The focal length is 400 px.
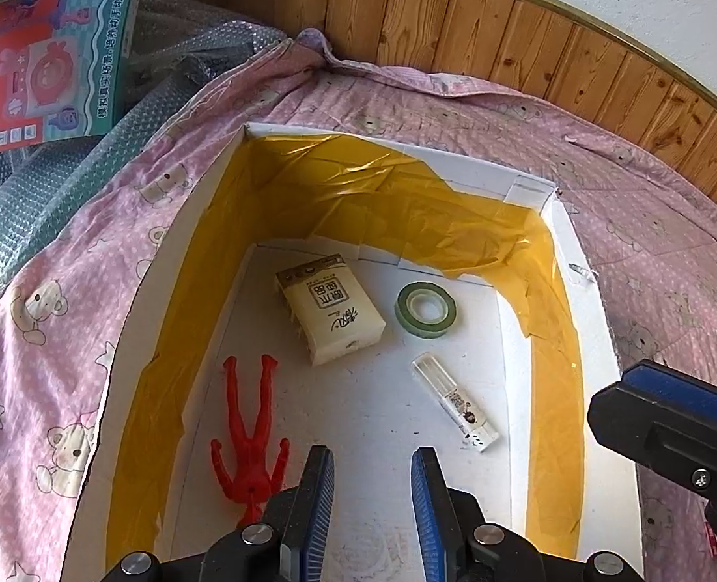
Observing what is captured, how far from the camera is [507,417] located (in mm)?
272

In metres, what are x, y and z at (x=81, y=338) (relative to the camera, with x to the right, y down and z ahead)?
(-0.220, 0.028, 0.261)

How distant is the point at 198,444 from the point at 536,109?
2.119 ft

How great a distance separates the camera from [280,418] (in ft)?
0.822

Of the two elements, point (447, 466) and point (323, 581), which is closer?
point (323, 581)

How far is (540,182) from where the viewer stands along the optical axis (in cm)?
25.9

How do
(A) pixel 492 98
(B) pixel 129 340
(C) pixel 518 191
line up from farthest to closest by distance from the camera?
(A) pixel 492 98 > (C) pixel 518 191 > (B) pixel 129 340

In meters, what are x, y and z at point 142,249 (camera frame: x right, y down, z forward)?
(-0.184, -0.042, 0.308)

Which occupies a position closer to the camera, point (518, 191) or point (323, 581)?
point (323, 581)

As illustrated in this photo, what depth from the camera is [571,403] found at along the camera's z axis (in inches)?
7.60

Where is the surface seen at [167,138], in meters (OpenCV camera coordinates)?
(-0.231, -0.194, 0.426)

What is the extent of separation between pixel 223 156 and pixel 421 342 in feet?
0.641

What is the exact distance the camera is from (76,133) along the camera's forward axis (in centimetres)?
41.7

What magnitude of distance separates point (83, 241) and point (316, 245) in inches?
9.16

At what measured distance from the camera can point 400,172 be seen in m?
0.272

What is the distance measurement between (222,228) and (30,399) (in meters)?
0.197

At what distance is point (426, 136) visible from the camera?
471 millimetres

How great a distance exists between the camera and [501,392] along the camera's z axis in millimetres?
284

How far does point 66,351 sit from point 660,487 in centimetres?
50.9

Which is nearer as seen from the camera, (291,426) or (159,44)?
(291,426)

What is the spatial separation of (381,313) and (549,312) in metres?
0.128

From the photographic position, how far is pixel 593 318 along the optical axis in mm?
188

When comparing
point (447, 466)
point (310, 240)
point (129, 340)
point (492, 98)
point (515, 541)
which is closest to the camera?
point (515, 541)
